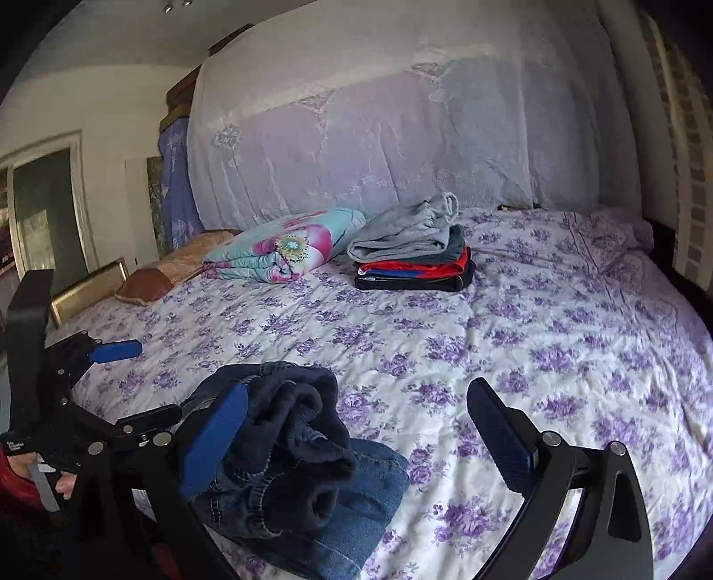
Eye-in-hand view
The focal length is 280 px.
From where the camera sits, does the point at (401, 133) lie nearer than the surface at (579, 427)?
Nope.
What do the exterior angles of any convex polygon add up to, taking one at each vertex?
They always add up to 360 degrees.
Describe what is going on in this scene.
Black gripper jaws with blue pads are in front of a bed covered with a purple floral sheet. A crumpled heap of dark clothing and denim lies close by, with a neat stack of folded clothes and a colorful floral bundle farther back. A pale, sheer cloth hangs behind the bed.
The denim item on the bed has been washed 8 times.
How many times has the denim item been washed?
8 times.
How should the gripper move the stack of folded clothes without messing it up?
Support the stack from underneath and keep it level while lifting it slowly.
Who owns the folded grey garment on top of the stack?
The photo can't show who owns it.
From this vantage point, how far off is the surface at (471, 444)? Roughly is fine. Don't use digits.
Twenty-three centimetres.
